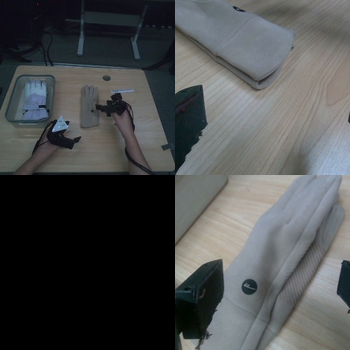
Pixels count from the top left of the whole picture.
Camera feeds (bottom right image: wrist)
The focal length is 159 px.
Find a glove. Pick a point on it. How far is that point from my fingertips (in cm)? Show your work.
Where the fingertips would meet: at (277, 271), depth ≈ 11.2 cm
Glove: at (286, 259), depth ≈ 17.2 cm
Forward = object depth - fingertip depth = 17.2 - 11.2 = 6.0 cm
Right of the fingertips ≈ 1.4 cm
Down from the fingertips ≈ -1.0 cm
Total distance = √(forward² + right² + down²) = √(6.0² + 1.4² + (-1.0)²) = 6.2 cm
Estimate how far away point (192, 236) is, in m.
0.28
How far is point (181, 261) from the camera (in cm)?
25.5
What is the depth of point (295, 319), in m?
0.16
